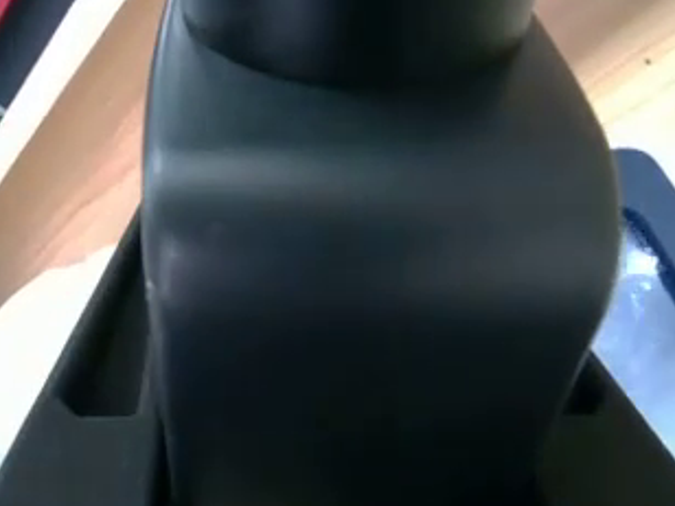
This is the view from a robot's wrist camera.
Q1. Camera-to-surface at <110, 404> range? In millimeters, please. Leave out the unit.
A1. 85

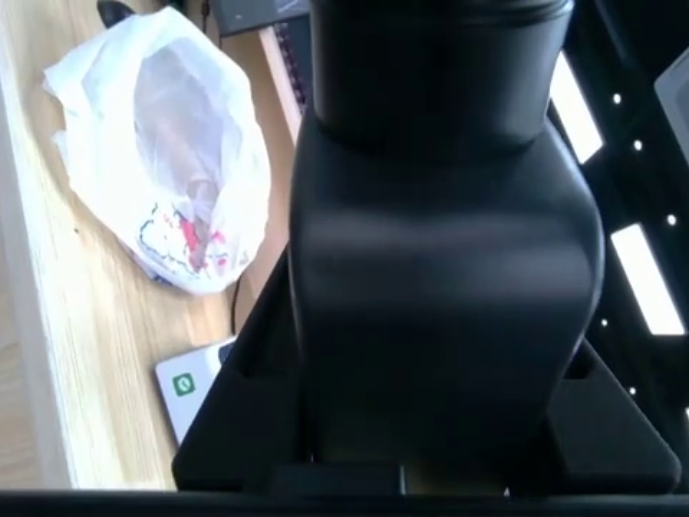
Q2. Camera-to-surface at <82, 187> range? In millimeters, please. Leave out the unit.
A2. 404

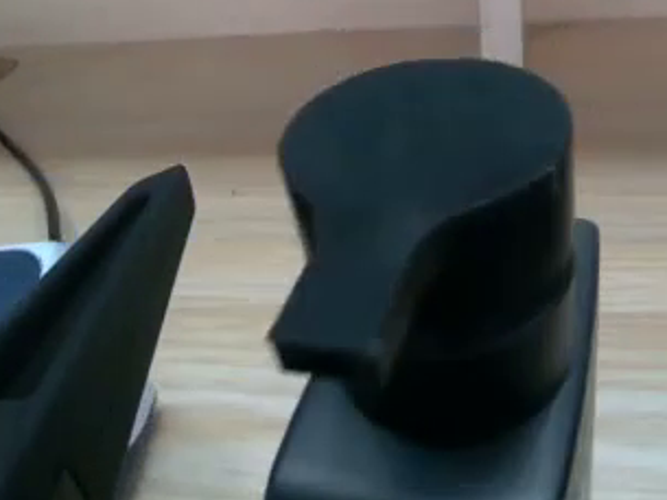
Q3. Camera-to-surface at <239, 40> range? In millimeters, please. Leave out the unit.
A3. 434

